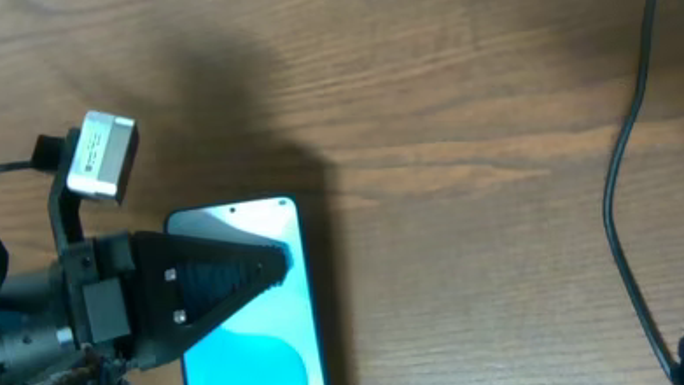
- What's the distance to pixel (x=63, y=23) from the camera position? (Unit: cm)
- 51.0 cm
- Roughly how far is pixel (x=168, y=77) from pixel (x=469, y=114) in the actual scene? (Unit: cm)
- 24.2 cm
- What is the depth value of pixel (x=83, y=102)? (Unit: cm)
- 48.4 cm
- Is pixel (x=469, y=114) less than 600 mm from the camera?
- Yep
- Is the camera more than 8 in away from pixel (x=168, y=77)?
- Yep
